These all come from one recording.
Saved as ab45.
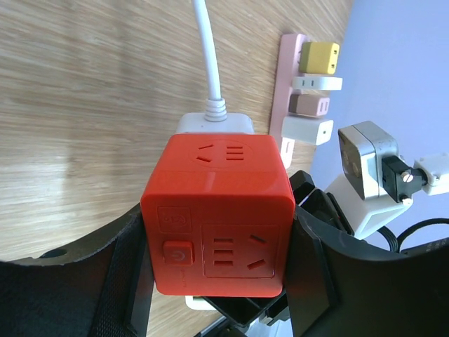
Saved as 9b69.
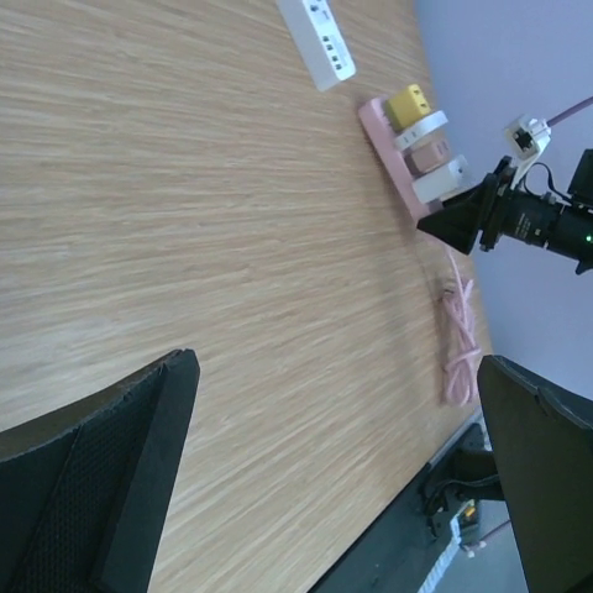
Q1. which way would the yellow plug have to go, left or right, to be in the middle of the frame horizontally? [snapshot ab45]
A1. Left

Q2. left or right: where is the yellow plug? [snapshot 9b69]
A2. Right

